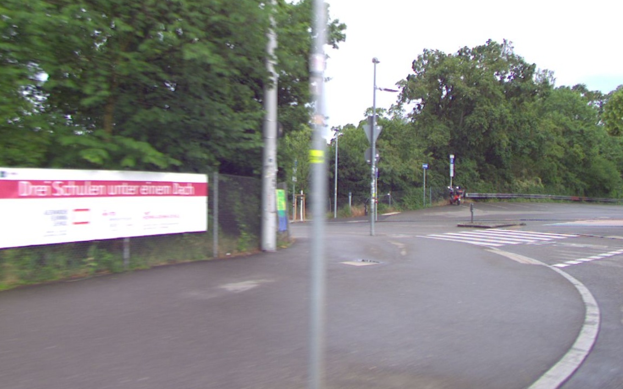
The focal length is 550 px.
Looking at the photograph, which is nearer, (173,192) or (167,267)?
(167,267)

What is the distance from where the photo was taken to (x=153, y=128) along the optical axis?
9.12 meters

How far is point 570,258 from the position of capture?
12.3 m

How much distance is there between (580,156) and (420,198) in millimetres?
28575

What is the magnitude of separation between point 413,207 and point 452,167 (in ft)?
17.9

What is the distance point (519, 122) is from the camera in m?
49.4

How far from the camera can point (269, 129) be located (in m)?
11.6

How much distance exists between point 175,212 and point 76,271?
2.07 meters

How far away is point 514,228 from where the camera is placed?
2249 centimetres

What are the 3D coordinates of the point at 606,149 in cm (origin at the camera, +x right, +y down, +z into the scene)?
(3489, -525, 6944)

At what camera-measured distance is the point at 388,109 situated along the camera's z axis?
6893 cm

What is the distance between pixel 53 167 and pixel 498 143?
4514cm

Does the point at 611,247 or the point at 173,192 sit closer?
the point at 173,192

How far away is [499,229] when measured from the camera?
21685 millimetres

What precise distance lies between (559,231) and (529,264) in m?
11.0

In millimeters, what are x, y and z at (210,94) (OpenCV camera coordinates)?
(-2349, -2242, 12459)

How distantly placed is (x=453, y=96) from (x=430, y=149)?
4.45m

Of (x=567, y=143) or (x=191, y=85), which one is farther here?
(x=567, y=143)

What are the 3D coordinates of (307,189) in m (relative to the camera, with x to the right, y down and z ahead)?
(-0.44, -0.36, 42.27)

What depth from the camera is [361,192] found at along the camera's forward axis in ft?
128

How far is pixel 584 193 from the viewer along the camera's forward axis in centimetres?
6454

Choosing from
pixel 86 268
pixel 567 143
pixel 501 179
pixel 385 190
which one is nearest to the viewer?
pixel 86 268

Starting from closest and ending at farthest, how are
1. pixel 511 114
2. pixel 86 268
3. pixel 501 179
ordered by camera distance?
pixel 86 268 → pixel 511 114 → pixel 501 179
